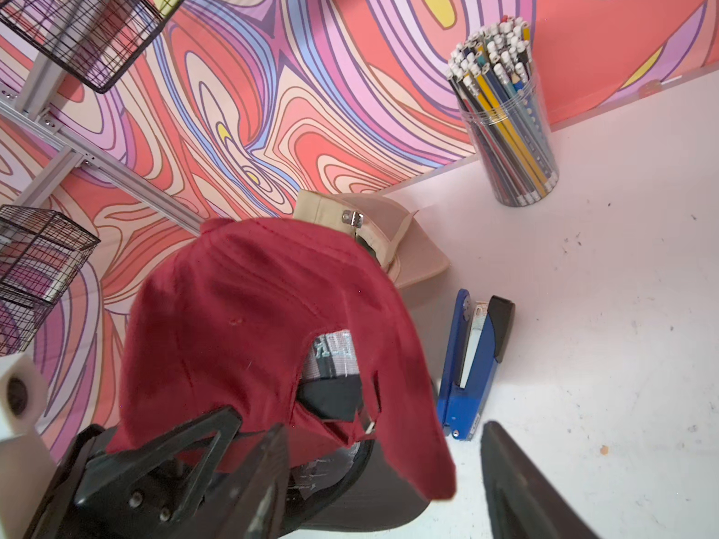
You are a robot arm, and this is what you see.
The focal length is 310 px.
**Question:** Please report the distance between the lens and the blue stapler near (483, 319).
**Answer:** about 35.3 cm

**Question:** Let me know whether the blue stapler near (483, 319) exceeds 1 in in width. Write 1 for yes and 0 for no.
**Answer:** 1

